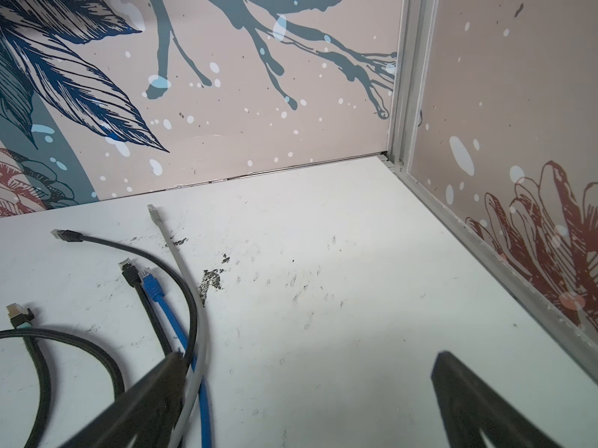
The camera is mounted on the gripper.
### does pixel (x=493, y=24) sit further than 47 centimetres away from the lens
No

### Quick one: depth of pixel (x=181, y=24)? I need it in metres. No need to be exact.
About 0.36 metres

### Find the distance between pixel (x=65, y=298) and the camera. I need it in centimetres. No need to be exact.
About 28 centimetres

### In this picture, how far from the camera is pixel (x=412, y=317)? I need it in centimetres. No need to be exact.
About 22 centimetres

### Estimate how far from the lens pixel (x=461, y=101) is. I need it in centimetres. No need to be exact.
About 33 centimetres

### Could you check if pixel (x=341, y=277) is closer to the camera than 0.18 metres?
No

